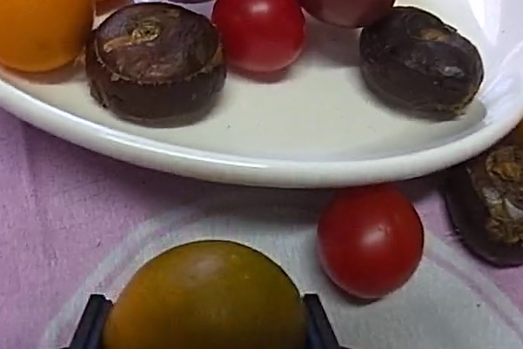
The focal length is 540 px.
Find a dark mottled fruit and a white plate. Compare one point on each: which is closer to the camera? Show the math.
Dark mottled fruit: pixel (154, 63), depth ≈ 14.6 cm
White plate: pixel (313, 126), depth ≈ 16.6 cm
Compare the depths: 14.6 < 16.6
Closer: dark mottled fruit
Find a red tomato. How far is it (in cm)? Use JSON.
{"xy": [372, 228], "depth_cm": 12.7}
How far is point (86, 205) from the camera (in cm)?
15.1
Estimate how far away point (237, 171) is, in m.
0.12
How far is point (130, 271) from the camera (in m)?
0.14
